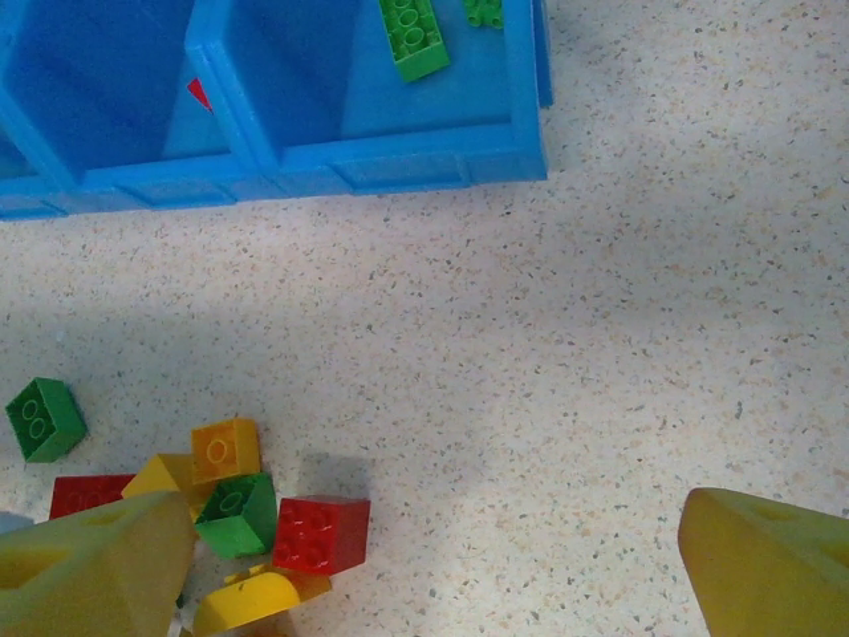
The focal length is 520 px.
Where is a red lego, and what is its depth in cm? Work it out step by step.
Pixel: (323, 531)
Edge pixels: (277, 531), (367, 539)
Span in pixels = sqrt((367 - 277)**2 + (539 - 531)**2) = 90 px
True span ~ 4.6 cm
Depth = focal length * true span / span in pixels = 520 * 4.6 / 90 = 26.6 cm
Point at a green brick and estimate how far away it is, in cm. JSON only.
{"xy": [48, 425], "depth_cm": 33.6}
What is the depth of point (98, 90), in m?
0.343
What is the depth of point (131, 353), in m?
0.356
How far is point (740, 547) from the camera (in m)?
0.077
